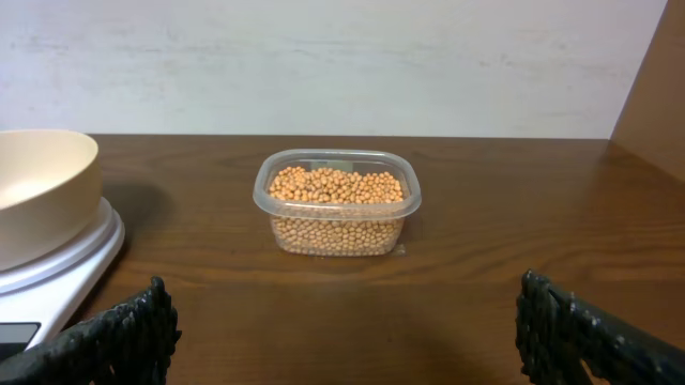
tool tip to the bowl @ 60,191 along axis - 164 mm
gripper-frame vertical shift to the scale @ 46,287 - Down: 116 mm
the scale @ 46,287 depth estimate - 279 mm
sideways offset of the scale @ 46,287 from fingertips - Left: 238 mm
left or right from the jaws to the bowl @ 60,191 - Left
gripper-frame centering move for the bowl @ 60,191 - Left: 213 mm / down: 38 mm
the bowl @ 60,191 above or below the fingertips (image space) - Above
